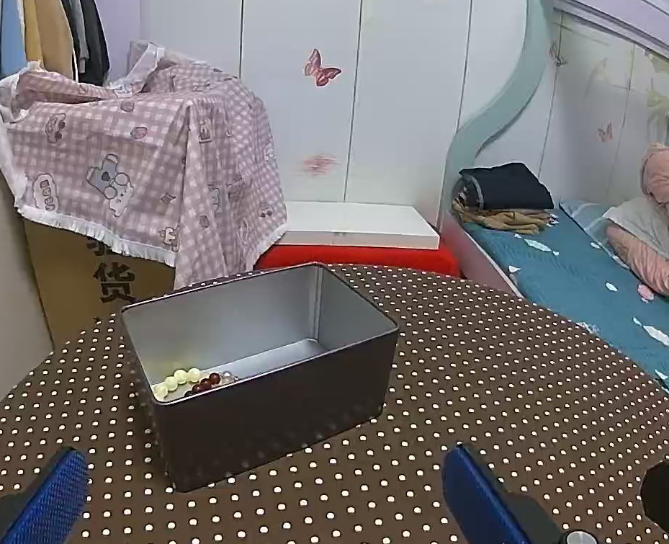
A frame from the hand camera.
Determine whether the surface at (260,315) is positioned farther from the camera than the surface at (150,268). no
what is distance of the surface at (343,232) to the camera 140.4 centimeters
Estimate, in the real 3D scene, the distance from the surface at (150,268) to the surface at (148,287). 4.9 centimeters
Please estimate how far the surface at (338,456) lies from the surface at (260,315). 11.2 centimeters
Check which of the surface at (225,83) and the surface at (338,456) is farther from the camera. the surface at (225,83)
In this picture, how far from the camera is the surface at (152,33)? 129.2 centimeters
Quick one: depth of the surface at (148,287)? 94.0 centimeters
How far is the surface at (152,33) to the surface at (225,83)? 43.2 centimeters
